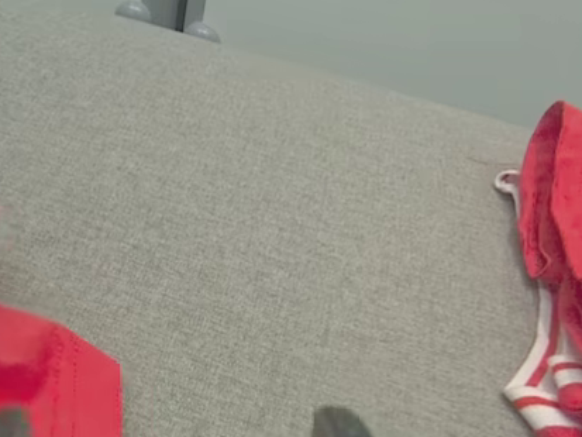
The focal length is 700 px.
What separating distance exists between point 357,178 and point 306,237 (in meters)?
0.059

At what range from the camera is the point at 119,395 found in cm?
18.0

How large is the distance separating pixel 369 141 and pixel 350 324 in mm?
139

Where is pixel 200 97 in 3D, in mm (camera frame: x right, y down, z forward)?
(-46, -58, 356)

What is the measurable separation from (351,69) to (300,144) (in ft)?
1.403

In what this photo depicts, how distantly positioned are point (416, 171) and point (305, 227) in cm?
8.5

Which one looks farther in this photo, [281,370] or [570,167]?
[570,167]

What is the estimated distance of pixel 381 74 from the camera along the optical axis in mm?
750

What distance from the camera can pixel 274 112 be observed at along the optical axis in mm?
365

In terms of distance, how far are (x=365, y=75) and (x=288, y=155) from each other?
0.444 metres

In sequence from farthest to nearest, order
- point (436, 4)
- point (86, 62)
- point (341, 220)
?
point (436, 4)
point (86, 62)
point (341, 220)

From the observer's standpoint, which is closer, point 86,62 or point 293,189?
point 293,189

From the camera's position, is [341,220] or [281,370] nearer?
[281,370]

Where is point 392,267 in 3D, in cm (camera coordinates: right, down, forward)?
(3.7, 1.9, 27.8)

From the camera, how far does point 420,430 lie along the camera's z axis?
0.217 meters

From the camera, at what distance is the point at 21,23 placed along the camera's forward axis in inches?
15.04

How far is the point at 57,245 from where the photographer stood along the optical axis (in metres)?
0.237

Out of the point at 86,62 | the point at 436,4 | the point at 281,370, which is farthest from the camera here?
the point at 436,4

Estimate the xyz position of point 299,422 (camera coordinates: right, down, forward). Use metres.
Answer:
(0.003, 0.060, 0.206)

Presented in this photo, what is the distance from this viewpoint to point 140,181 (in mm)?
279

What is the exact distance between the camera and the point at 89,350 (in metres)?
0.187

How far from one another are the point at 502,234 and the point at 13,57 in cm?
24.1

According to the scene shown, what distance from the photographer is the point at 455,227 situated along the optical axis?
31.4cm
